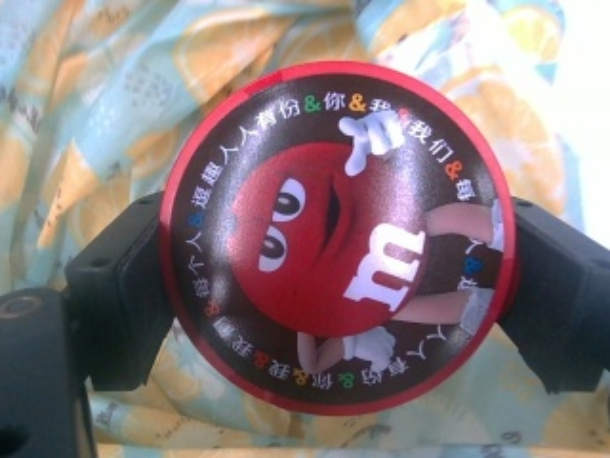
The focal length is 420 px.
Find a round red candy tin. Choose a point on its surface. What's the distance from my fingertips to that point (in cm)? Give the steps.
Where the fingertips would meet: pixel (338, 236), depth ~ 11.2 cm
Round red candy tin: pixel (338, 220), depth ~ 8.1 cm
Forward = object depth - fingertip depth = 8.1 - 11.2 = -3.1 cm
Right of the fingertips ~ -0.3 cm
Down from the fingertips ~ -0.4 cm
Distance = sqrt(forward**2 + right**2 + down**2) = sqrt((-3.1)**2 + (-0.3)**2 + (-0.4)**2) = 3.1 cm
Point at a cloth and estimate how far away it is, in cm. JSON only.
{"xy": [58, 92], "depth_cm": 17.2}
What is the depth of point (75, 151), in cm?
15.6
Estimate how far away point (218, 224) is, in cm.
8.4
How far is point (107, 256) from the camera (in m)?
0.07
